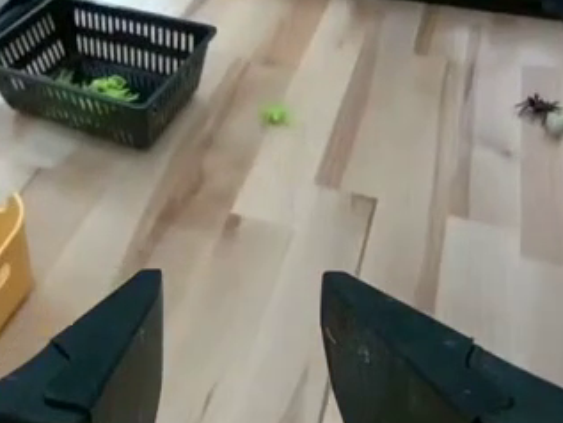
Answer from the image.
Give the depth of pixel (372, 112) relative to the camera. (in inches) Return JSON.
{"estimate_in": 18}
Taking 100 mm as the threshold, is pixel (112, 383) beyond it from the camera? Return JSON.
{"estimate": false}
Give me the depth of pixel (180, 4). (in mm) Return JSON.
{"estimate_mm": 559}
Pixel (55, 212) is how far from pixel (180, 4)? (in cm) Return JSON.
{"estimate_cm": 29}
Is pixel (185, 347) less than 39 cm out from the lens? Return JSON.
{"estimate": true}
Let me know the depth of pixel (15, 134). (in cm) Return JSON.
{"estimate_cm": 42}
